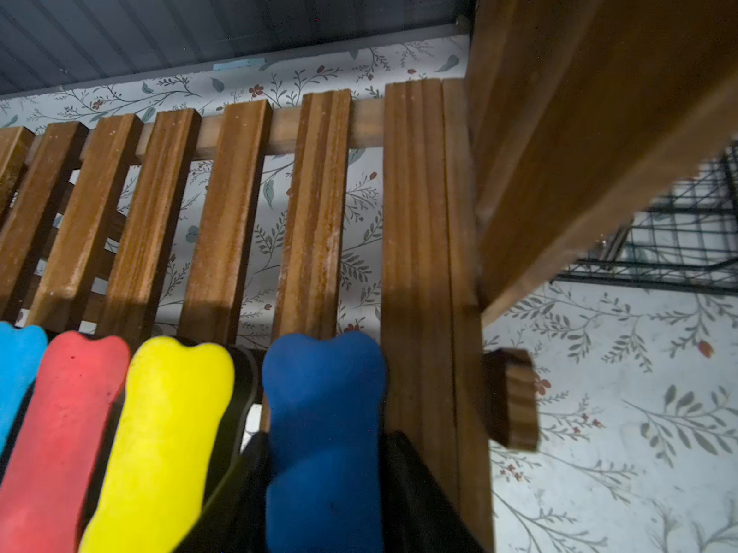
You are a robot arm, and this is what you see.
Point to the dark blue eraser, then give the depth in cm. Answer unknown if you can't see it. (324, 431), 8.5 centimeters
